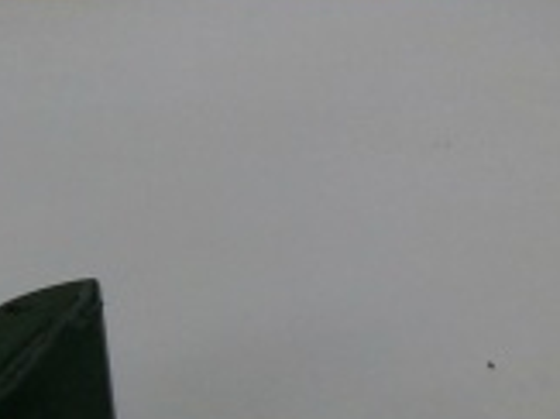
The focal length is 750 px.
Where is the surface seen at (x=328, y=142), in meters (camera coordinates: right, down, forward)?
(0.020, -0.027, 0.304)

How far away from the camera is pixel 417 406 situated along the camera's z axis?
199mm

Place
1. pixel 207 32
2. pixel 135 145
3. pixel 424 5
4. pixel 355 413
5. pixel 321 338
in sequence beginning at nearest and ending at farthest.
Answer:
pixel 355 413 < pixel 321 338 < pixel 135 145 < pixel 207 32 < pixel 424 5

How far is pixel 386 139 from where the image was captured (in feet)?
1.018

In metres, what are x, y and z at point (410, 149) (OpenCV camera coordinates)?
(0.054, -0.024, 0.305)

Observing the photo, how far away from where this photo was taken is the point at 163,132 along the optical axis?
30.2 centimetres

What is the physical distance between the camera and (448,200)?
277 millimetres

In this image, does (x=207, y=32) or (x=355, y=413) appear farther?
(x=207, y=32)

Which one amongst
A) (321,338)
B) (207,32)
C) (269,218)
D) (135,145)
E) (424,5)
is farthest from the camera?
(424,5)

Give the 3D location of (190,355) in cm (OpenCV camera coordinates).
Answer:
(-2.5, 4.1, 21.1)

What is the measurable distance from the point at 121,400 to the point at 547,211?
170 mm

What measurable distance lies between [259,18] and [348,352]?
0.753ft

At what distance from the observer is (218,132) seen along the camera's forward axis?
305mm

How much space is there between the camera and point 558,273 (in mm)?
247

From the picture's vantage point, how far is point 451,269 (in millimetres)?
246

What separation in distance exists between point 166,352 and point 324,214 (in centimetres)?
8.2

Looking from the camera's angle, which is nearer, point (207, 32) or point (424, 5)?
point (207, 32)

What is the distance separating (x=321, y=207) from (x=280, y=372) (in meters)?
0.079

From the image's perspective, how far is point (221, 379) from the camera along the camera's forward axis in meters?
0.205

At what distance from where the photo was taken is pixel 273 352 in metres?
0.213

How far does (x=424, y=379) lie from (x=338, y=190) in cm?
9.2

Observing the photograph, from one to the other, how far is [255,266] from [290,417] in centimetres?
6.1
